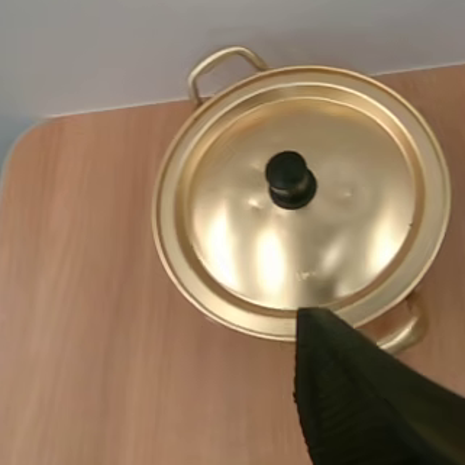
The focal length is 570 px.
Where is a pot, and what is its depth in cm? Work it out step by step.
Pixel: (300, 206)
Endpoints: (160, 171), (444, 235)
Size in the image = sqrt((444 - 160)**2 + (235 - 171)**2) = 291 px
Real size ~ 17.0 cm
Distance = focal length * real size / size in the image = 570 * 17.0 / 291 = 33.3 cm
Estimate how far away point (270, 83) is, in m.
0.358
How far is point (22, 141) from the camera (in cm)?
51.6
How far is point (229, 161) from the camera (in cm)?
35.0
